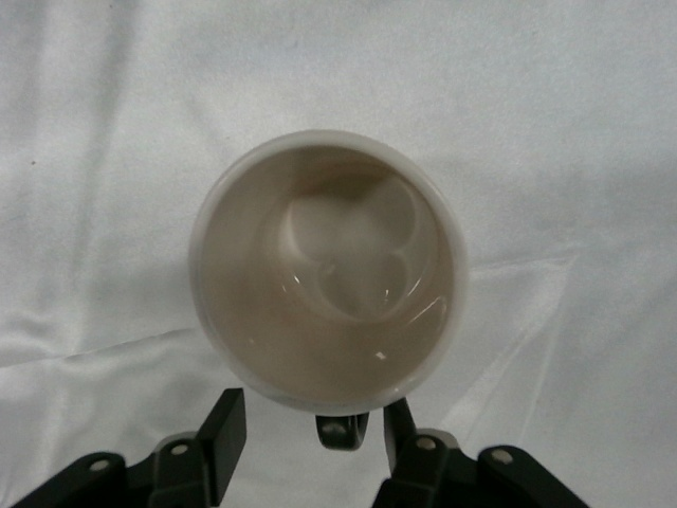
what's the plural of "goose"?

geese

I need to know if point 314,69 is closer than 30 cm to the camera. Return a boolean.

true

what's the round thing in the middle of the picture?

it's a mug seen from above.

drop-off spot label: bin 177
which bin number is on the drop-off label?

the drop-off label says bin 177.

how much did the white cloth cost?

i can't tell the cloth's price from a photo.

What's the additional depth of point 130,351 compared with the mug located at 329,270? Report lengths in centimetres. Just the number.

4.2

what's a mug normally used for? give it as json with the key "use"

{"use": "drinking hot drinks like coffee or tea"}

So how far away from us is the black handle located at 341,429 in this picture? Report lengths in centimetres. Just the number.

15.1

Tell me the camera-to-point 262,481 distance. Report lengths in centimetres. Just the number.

24.5

